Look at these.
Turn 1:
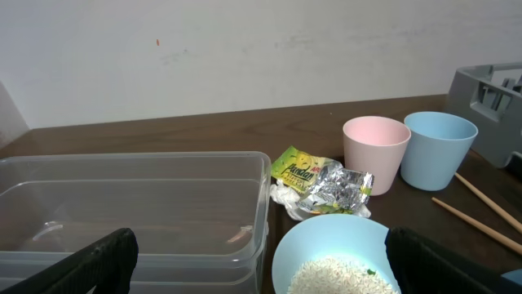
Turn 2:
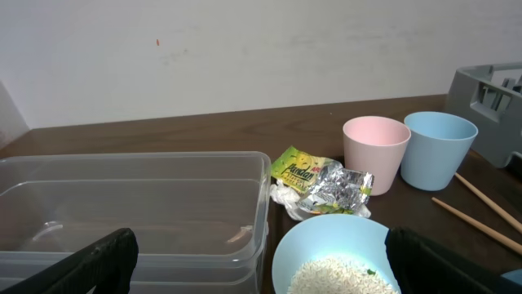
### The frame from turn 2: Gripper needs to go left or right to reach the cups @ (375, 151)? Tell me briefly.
Going by the photo, right.

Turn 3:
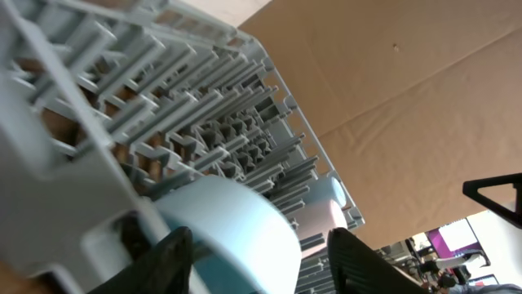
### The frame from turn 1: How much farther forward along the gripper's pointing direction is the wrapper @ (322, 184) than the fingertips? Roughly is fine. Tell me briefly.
184 mm.

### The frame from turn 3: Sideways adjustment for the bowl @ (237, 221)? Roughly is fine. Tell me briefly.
Estimate: 15 mm to the left.

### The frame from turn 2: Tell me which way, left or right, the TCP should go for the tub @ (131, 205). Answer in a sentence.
It's left for the tub @ (131, 205).

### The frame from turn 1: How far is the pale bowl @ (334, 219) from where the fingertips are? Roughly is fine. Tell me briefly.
About 174 mm.

